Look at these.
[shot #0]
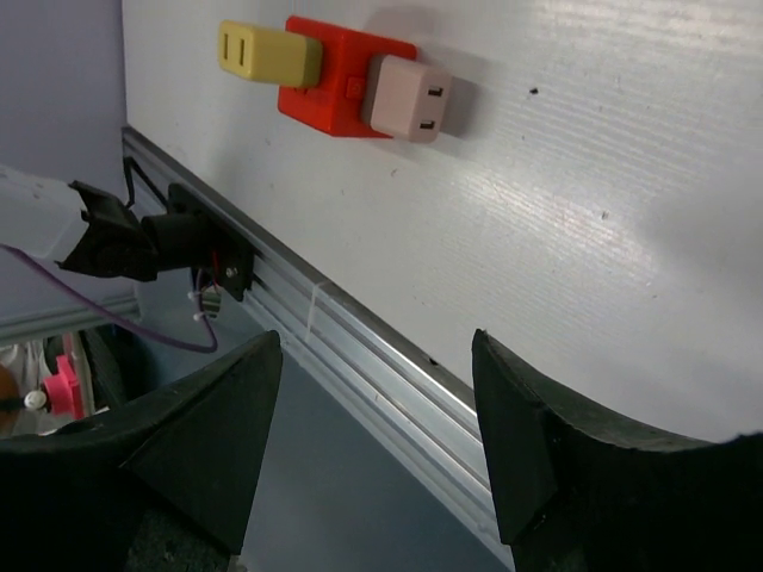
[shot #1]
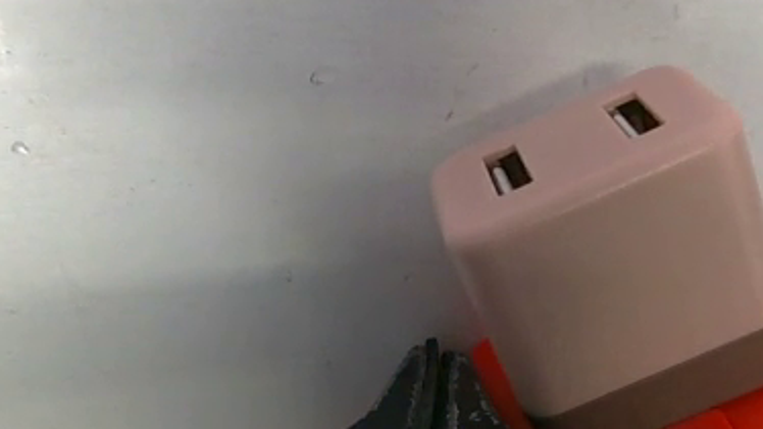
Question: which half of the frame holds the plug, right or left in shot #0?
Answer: left

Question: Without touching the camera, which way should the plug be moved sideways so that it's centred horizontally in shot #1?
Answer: left

